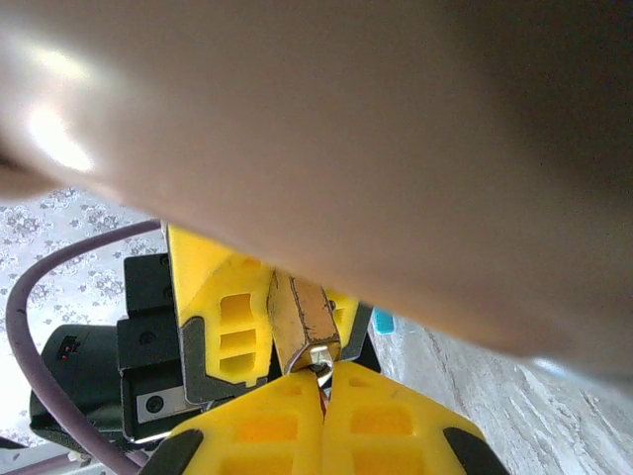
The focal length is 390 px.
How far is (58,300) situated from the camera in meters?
0.674

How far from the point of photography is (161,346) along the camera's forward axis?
0.146 meters

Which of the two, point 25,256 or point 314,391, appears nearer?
point 314,391

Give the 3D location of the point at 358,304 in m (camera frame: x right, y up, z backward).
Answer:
(0.013, -0.020, -0.119)

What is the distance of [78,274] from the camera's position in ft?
2.200

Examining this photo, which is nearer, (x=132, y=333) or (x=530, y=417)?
(x=132, y=333)

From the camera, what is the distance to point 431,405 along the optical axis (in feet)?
0.230

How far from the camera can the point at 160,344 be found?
0.147m

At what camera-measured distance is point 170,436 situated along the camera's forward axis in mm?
62

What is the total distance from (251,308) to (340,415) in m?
0.044

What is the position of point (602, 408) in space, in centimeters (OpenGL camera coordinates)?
(11.3, -6.8, -15.2)

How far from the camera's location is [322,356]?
0.283ft

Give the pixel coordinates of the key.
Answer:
(318, 371)

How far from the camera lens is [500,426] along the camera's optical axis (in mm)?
223

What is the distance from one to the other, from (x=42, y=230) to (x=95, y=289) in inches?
5.20

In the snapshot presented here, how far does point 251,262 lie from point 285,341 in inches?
0.81

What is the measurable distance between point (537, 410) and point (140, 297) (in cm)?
19.4
